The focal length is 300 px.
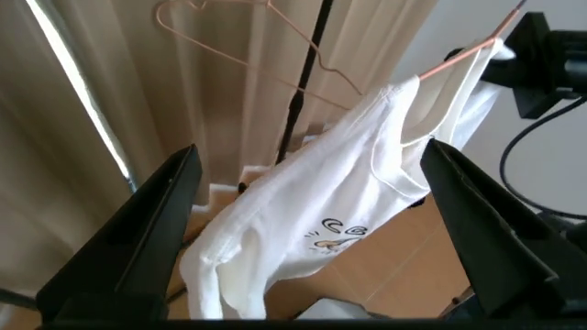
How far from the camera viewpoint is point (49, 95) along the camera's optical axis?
22.66 inches

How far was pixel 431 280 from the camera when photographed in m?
1.402

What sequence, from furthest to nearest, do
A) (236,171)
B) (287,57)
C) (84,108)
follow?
1. (236,171)
2. (287,57)
3. (84,108)

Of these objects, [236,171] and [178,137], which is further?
[236,171]

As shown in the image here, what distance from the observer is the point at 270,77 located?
2.976 feet

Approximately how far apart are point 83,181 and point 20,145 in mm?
209

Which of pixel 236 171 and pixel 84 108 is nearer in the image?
pixel 84 108

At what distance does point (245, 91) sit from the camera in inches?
35.59

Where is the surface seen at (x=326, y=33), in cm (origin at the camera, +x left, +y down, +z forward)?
(-10.9, -39.1, 88.1)

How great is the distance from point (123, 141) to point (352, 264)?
1.079 m

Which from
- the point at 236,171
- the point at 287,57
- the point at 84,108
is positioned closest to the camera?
the point at 84,108

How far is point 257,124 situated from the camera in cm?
106.6

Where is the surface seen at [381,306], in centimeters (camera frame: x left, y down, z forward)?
(-39.8, 61.8, 129.8)

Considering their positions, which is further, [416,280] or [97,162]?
[416,280]

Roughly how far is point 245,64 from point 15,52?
46.3 centimetres

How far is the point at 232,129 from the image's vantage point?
1018 mm

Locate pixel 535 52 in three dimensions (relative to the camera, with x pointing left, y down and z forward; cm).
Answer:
(-29.1, -13.4, 35.0)

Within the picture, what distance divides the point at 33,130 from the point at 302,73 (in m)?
0.705

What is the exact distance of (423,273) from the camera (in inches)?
55.77

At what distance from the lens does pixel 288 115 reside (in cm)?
108.6

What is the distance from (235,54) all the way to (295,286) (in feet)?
3.187

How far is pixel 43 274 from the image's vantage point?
3.305ft

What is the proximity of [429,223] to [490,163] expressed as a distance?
41.8 centimetres
